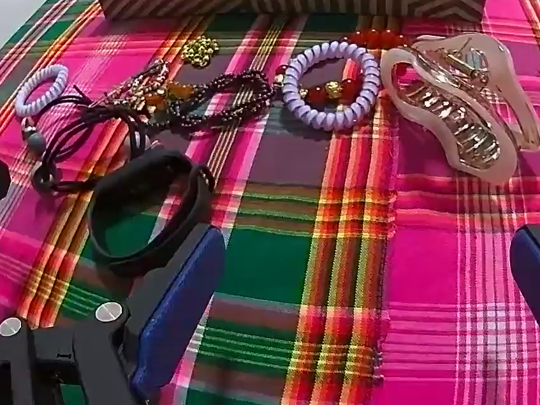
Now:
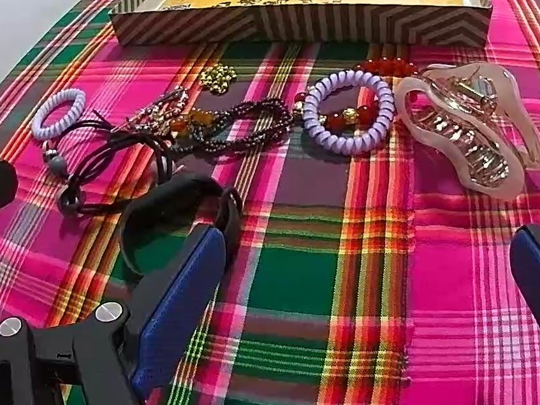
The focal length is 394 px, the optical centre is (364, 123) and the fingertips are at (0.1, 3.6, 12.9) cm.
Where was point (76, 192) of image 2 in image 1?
[50, 169]
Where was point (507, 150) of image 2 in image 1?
[500, 129]
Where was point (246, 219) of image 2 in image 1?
[218, 198]
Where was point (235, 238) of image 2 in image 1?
[205, 218]
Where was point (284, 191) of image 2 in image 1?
[259, 168]
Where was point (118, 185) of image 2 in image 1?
[93, 162]
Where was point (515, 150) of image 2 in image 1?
[508, 129]
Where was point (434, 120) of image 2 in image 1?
[423, 95]
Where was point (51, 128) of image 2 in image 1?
[33, 105]
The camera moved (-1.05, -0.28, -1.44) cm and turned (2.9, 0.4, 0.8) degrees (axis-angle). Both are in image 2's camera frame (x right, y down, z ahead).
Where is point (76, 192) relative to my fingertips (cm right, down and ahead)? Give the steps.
In image 1: (50, 169)
Lens distortion: too large to triangulate
Depth ≈ 17.6 cm
Right of the camera ≈ -16.3 cm
Down from the camera ≈ 3.9 cm
Offset = (right, down, depth) - fingertips = (-16.3, 3.9, 17.6) - (0.1, 3.6, 12.9) = (-16.4, 0.3, 4.7) cm
Between the fingers? no
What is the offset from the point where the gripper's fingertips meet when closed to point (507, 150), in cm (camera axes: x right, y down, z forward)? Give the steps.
In image 1: (500, 129)
Lens distortion: too large to triangulate
Depth ≈ 17.1 cm
Right of the camera ≈ 6.6 cm
Down from the camera ≈ 1.2 cm
Offset = (right, down, depth) - fingertips = (6.6, 1.2, 17.1) - (0.1, 3.6, 12.9) = (6.5, -2.4, 4.2) cm
Between the fingers? no
